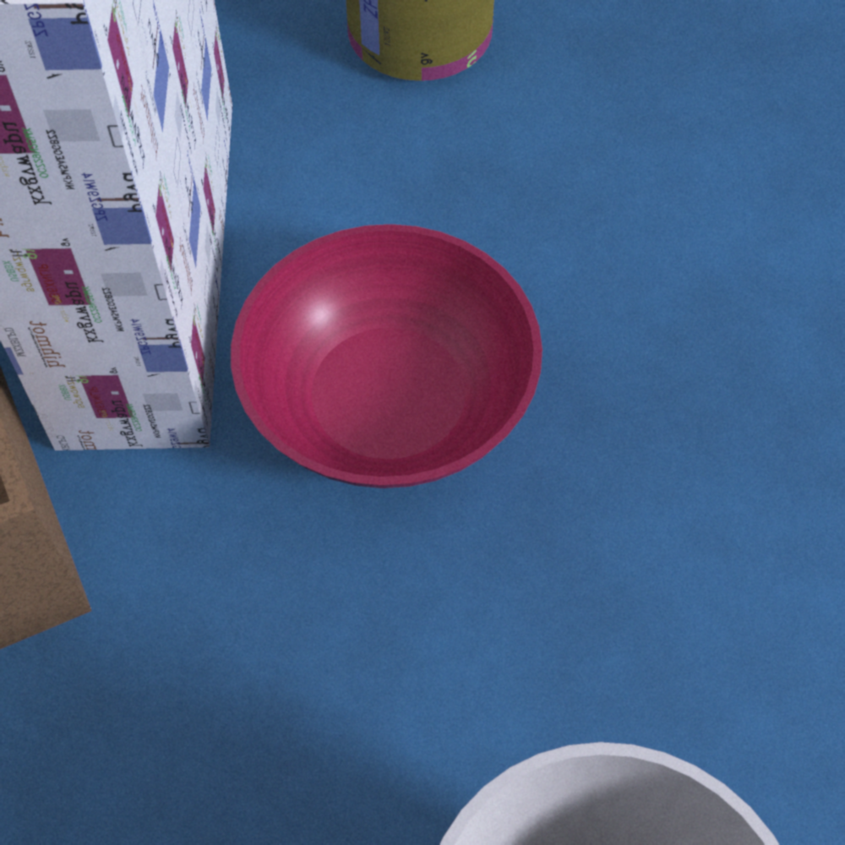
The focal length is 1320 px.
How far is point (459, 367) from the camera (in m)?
0.477
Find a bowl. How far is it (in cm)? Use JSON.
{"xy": [386, 355], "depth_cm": 48.0}
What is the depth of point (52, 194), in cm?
34.6
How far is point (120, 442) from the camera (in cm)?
46.0
